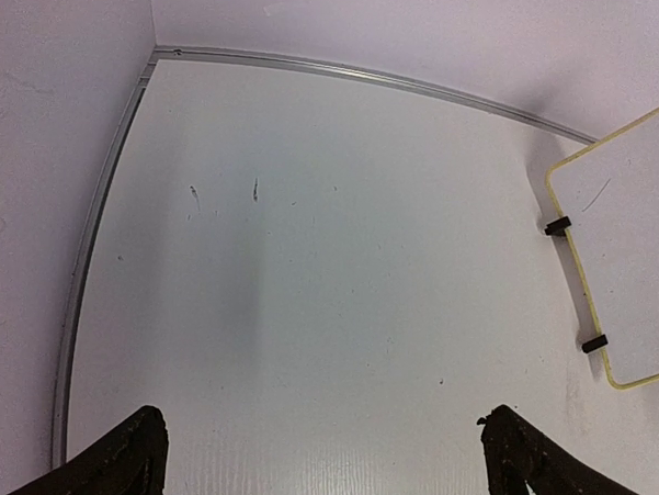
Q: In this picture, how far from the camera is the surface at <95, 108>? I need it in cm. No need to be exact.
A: 31
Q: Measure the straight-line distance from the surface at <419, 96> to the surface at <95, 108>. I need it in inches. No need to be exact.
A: 16
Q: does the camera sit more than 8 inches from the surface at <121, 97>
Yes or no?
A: yes
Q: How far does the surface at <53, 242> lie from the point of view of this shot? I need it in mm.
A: 267
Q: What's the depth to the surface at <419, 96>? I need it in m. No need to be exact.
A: 0.48
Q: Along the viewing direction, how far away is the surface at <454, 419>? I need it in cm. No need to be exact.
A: 32
